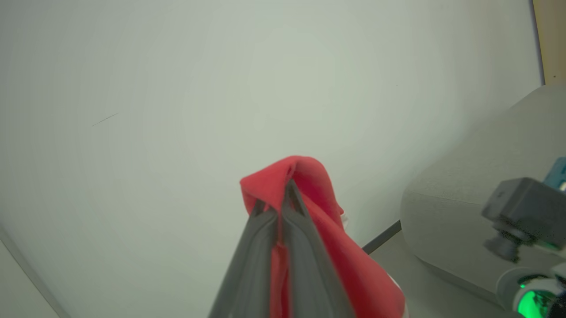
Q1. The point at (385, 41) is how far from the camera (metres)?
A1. 0.864 m

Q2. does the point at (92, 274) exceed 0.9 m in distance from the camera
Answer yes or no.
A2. No

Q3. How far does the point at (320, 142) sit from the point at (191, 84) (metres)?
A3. 0.459 m

